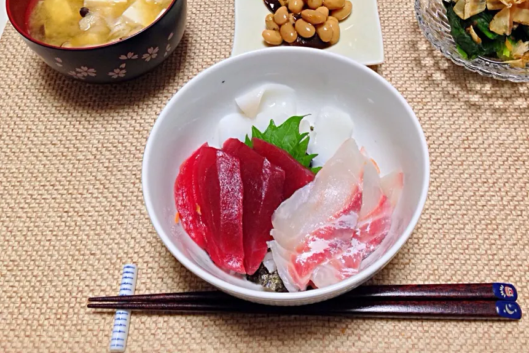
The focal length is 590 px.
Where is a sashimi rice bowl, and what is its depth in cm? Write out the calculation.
Position in the image: (285, 175)
Endpoints: (142, 185), (427, 165)
Apparent span = √((427 - 142)² + (185 - 165)²) = 286 px
Real span ≈ 14.3 cm
Distance = focal length × real span / apparent span = 590 × 14.3 / 286 = 29.5 cm
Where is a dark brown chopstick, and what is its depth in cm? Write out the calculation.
Position in the image: (339, 309)
Endpoints: (87, 305), (520, 312)
Apparent span = √((520 - 87)² + (312 - 305)²) = 433 px
Real span ≈ 21.7 cm
Distance = focal length × real span / apparent span = 590 × 21.7 / 433 = 29.6 cm
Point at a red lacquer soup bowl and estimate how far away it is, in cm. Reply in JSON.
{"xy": [118, 51], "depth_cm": 33.9}
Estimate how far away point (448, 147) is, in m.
0.354
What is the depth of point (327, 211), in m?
0.277
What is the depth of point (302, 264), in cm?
26.8
